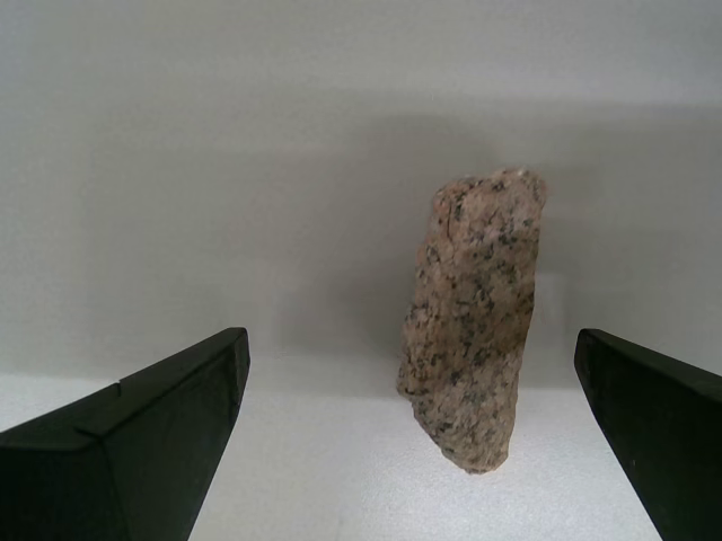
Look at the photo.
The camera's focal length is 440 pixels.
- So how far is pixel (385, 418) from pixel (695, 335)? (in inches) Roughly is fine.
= 3
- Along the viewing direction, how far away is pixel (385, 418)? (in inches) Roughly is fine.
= 5
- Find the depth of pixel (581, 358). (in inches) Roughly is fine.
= 4
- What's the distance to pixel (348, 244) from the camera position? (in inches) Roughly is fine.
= 5
